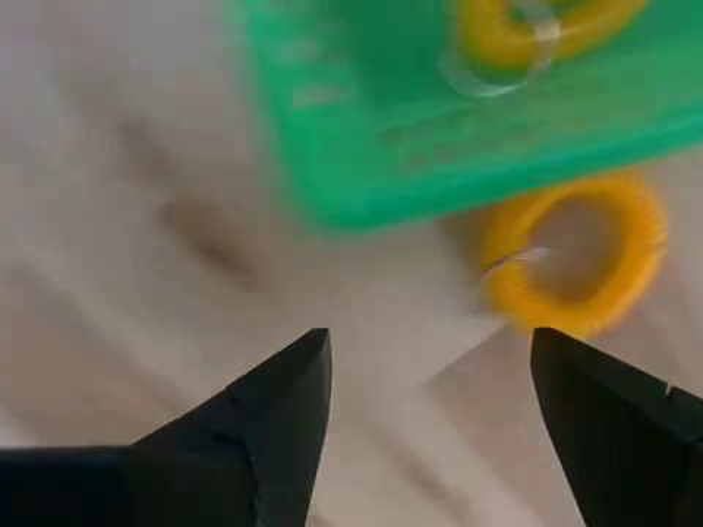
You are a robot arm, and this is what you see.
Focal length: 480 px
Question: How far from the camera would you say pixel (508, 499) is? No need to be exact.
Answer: Roughly 16 centimeters from the viewpoint.

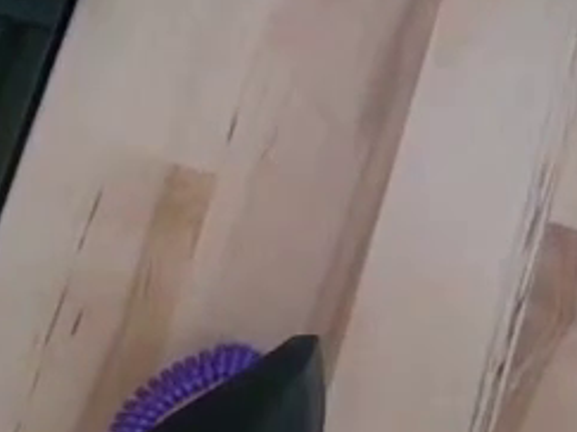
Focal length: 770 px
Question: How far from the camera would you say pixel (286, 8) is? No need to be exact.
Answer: Roughly 22 centimeters from the viewpoint.

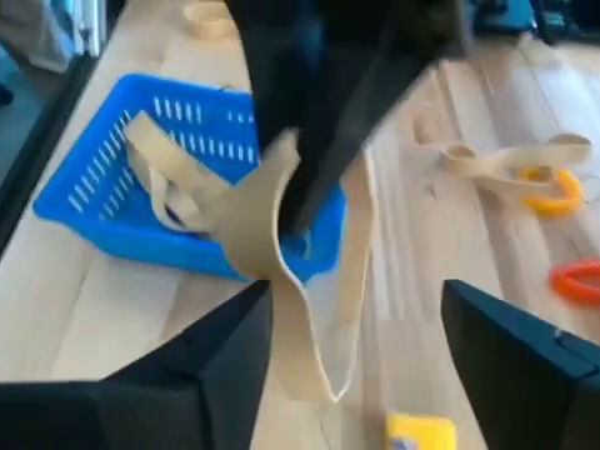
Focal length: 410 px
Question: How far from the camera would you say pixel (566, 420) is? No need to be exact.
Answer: Roughly 6 centimeters from the viewpoint.

